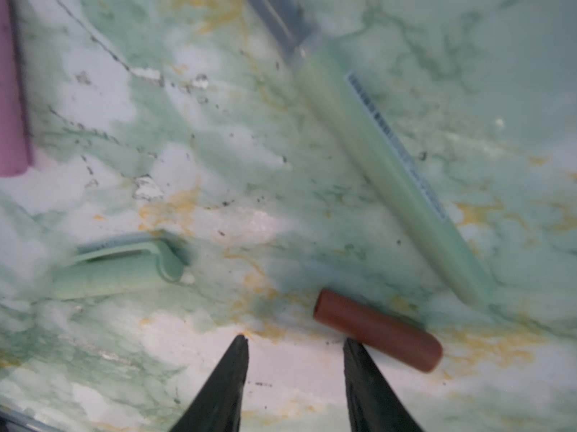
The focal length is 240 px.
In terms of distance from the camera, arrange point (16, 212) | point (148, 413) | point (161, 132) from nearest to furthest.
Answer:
point (161, 132) < point (16, 212) < point (148, 413)

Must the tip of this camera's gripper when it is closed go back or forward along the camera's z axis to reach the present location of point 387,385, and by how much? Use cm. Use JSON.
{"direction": "back", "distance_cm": 2.8}

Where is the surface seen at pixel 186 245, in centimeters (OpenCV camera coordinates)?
(-4.0, 1.1, 9.5)

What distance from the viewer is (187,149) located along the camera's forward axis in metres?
0.081

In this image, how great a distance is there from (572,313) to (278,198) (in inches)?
3.87

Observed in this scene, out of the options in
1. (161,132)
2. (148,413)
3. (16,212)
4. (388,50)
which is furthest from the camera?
(148,413)

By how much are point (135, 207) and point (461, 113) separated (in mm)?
112

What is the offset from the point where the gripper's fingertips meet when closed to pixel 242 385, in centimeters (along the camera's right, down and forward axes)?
(-1.9, 1.2, -0.1)

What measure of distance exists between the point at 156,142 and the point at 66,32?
0.040m

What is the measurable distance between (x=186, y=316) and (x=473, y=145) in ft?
0.399

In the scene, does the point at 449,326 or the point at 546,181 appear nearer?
the point at 546,181

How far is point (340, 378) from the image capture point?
10.4cm

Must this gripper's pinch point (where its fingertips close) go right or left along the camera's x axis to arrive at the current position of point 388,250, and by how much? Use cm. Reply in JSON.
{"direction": "right", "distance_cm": 3.2}

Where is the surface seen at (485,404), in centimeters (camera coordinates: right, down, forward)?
(7.7, 6.8, 9.4)

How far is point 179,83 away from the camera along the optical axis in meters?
0.074

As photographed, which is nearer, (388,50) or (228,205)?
(388,50)

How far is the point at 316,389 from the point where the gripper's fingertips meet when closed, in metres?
0.029

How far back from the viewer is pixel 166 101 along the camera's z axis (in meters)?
0.077

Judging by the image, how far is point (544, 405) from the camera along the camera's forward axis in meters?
0.090

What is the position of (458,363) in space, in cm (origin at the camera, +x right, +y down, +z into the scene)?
(6.3, 5.1, 9.0)

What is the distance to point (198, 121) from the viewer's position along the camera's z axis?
77mm

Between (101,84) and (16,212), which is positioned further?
(16,212)

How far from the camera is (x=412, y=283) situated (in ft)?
0.270

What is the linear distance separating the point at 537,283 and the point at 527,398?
0.048m

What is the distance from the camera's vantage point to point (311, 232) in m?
0.083

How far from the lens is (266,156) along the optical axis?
77 mm

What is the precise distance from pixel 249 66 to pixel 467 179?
68 mm
